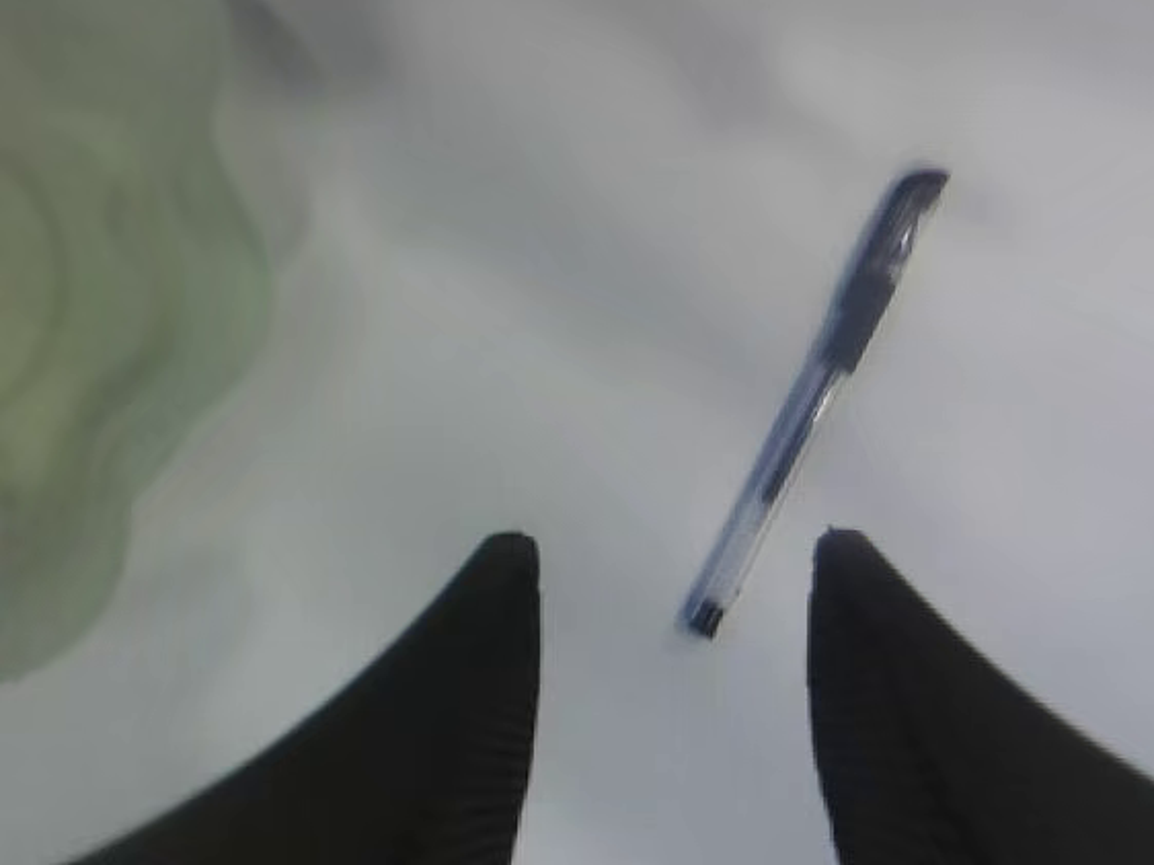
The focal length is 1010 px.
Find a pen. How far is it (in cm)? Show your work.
Location: (859, 301)
Endpoints: (701, 633), (923, 168)
Size in the image = sqrt((923 - 701)^2 + (633 - 168)^2) = 515 px
Physical size ≈ 15.3 cm
Distance from the camera = focal length * physical size / size in the image = 1010 * 15.3 / 515 = 30.0 cm
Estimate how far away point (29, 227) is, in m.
0.271
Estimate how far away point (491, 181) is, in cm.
29.2
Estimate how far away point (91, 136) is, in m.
0.275
